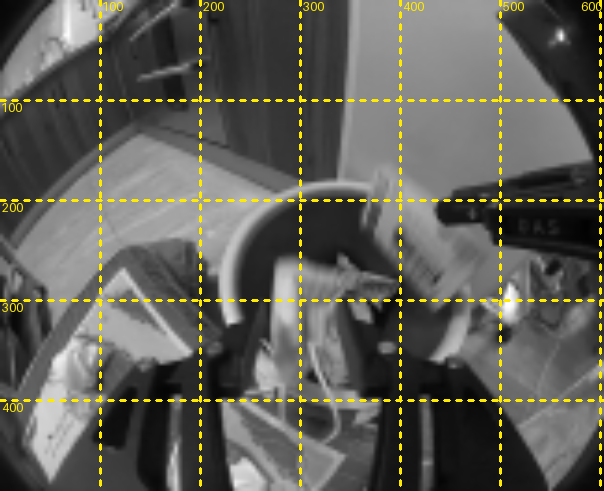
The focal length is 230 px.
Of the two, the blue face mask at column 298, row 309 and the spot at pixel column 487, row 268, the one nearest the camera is the blue face mask at column 298, row 309.
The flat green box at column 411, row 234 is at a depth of 0.19m.
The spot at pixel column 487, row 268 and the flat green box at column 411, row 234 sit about 0.19m from each other.
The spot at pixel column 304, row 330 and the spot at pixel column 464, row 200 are 0.13m apart.
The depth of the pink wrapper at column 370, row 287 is 0.35m.
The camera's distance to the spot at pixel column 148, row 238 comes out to 0.60m.
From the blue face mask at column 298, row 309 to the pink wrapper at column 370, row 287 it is 0.24m.
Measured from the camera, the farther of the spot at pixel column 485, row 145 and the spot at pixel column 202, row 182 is the spot at pixel column 202, row 182.
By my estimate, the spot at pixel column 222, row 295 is 0.20m from the camera.
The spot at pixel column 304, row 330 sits 0.14m from the camera.
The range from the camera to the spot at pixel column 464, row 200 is 0.12m.
